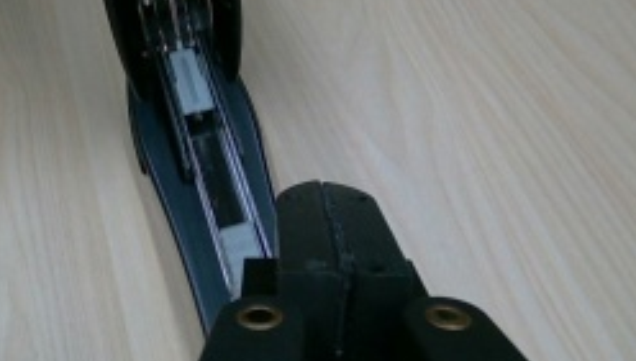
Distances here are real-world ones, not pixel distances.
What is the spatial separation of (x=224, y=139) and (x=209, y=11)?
1.98 inches

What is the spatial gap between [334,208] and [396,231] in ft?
0.43

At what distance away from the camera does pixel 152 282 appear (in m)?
0.21

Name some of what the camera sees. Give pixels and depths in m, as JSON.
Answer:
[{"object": "open staple channel", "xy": [178, 42], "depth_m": 0.212}]

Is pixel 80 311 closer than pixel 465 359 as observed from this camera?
No

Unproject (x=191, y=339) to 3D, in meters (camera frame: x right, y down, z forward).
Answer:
(-0.048, 0.061, 0.207)

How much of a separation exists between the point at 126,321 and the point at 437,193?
14.0 cm

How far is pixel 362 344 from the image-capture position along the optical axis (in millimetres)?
83

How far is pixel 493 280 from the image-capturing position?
0.23 meters

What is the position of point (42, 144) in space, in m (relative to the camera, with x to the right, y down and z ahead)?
(-0.121, -0.016, 0.235)

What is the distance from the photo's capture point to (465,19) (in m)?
0.30

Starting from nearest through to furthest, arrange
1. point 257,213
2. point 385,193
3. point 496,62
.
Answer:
1. point 257,213
2. point 385,193
3. point 496,62

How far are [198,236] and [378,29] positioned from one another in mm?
145

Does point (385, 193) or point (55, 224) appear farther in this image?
point (385, 193)

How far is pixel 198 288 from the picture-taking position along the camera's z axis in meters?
0.20

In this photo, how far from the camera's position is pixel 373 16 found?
29.1cm

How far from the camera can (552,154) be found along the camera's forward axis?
26.6 centimetres

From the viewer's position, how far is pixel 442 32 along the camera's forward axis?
0.957ft
